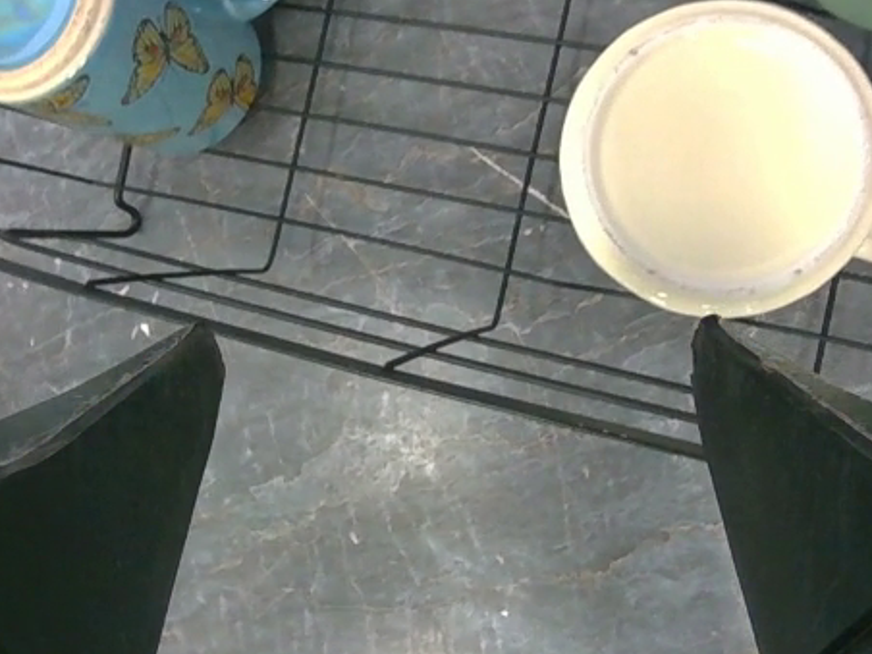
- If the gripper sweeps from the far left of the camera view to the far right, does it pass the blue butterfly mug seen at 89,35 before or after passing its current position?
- Before.
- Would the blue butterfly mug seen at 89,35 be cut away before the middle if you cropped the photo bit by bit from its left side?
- Yes.
